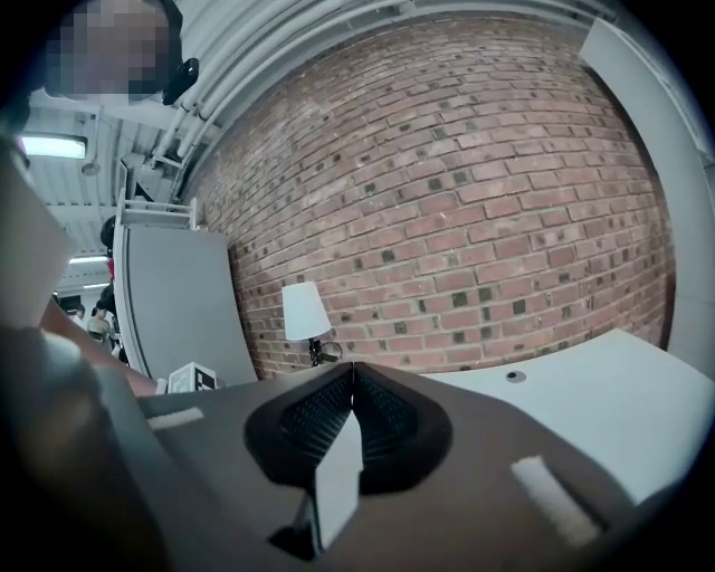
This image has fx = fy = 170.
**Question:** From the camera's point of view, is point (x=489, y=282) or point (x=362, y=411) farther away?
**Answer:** point (x=489, y=282)

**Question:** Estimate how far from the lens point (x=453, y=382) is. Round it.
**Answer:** 40 centimetres

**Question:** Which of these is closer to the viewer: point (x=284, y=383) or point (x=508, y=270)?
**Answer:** point (x=284, y=383)

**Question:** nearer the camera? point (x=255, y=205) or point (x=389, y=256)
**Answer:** point (x=389, y=256)

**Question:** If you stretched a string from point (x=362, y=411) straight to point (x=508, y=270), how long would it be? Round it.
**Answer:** 53 centimetres

